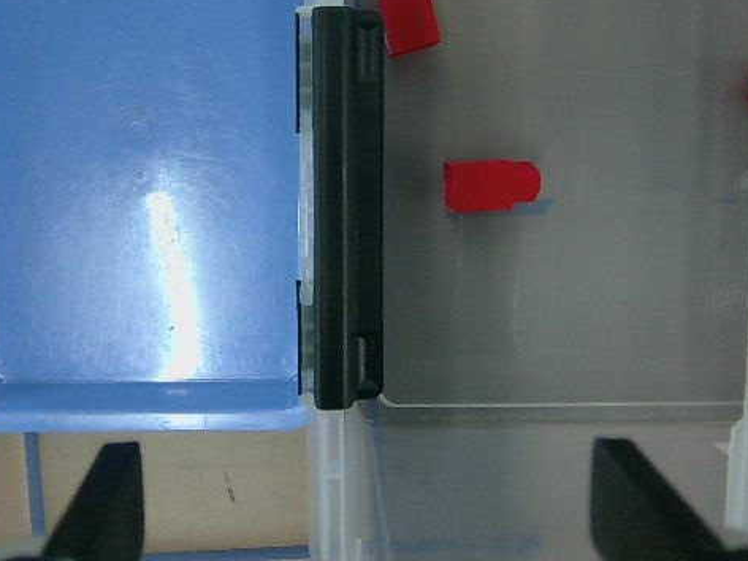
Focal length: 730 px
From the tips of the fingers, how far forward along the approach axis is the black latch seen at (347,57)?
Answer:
Around 17.0 centimeters.
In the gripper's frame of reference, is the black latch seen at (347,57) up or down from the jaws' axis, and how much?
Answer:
Up 9.5 centimeters.
